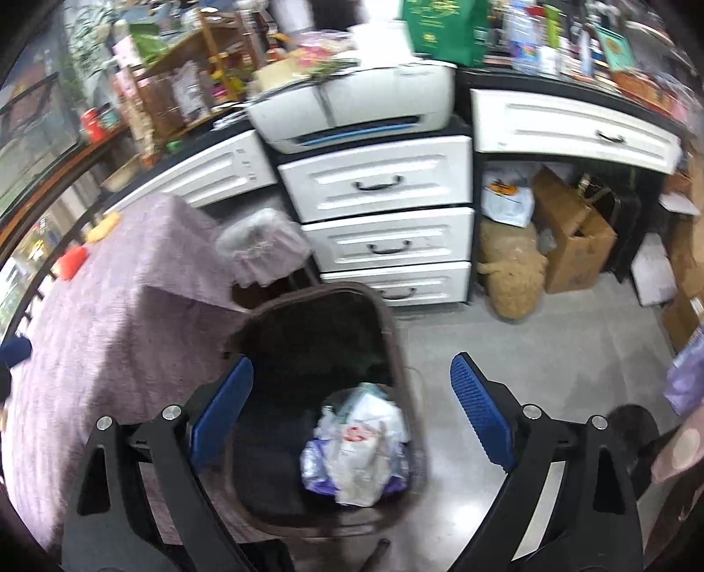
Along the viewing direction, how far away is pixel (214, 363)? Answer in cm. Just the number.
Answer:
29.2
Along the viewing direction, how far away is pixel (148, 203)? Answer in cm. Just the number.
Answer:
39.1
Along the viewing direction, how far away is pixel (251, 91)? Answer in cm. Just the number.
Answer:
48.8
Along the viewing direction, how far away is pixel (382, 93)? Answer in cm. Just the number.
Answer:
40.0
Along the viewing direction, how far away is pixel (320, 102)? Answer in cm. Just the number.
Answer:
41.7
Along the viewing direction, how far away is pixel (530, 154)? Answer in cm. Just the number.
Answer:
47.6
